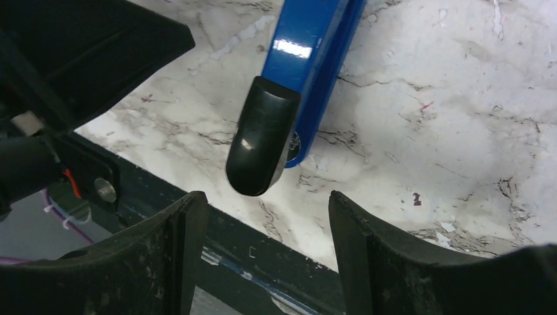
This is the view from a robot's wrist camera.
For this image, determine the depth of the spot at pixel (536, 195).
approximately 0.158 meters

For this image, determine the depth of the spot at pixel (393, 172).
approximately 0.186 meters

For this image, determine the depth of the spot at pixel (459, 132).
approximately 0.161 meters

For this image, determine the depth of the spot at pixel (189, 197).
approximately 0.131 meters

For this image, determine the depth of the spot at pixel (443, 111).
approximately 0.160 meters

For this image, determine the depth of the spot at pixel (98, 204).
approximately 0.341 meters

